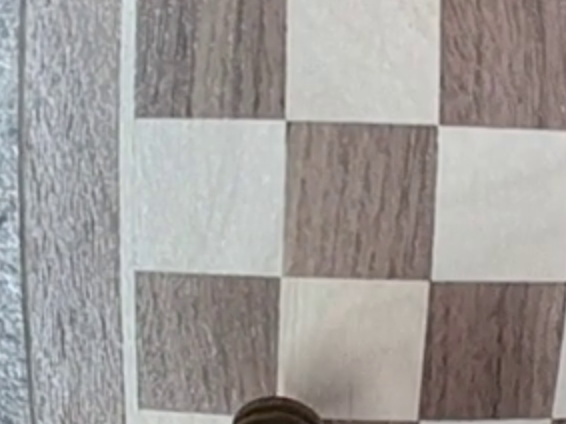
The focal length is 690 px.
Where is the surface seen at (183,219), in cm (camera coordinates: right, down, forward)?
(-2.0, 0.1, 13.5)

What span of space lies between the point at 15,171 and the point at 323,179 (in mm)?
78

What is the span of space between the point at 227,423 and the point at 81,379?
0.03m

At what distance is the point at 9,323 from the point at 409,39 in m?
0.12

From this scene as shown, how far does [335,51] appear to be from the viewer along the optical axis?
0.13m

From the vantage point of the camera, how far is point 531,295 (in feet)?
0.44

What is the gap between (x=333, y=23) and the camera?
0.13m

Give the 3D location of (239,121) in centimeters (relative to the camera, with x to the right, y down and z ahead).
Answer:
(-0.8, -1.8, 13.2)

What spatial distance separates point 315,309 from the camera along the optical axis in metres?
0.14

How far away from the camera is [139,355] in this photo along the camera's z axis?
0.456 ft

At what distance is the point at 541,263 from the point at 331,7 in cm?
6.6

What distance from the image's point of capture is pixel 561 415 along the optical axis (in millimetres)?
137

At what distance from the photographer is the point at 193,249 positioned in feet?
0.44

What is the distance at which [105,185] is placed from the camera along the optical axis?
13.4cm

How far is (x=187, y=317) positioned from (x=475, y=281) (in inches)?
2.31

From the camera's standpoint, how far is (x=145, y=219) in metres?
0.14

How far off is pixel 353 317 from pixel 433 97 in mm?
46

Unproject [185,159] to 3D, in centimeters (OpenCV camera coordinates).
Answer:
(-1.9, -1.0, 13.3)
